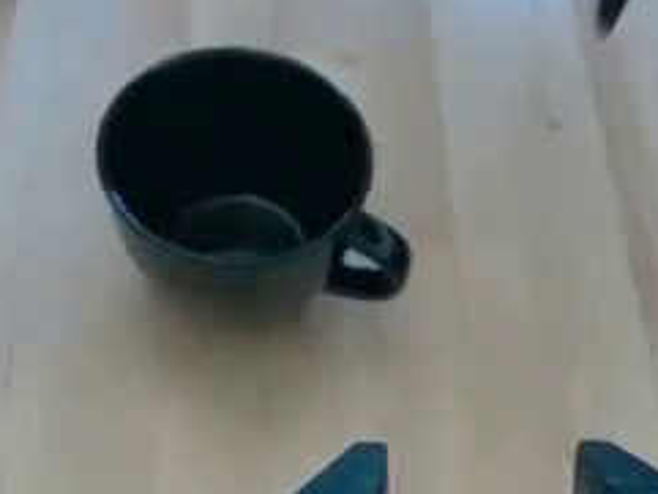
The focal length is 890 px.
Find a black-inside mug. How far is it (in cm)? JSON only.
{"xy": [233, 137], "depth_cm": 41.0}
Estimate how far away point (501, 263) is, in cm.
45.6
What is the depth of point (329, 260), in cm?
36.7
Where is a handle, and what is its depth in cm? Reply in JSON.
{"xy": [372, 241], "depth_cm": 37.6}
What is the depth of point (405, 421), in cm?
40.5
